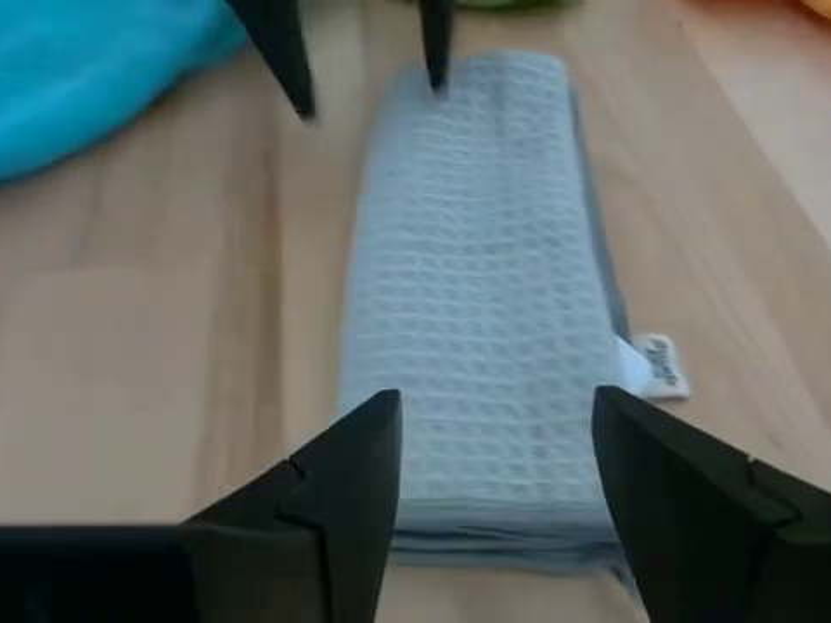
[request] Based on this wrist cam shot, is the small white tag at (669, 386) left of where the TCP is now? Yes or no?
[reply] no
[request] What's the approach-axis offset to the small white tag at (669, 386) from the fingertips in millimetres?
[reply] 82
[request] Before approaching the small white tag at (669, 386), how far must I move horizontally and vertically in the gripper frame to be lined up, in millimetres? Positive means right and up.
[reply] [70, -38]
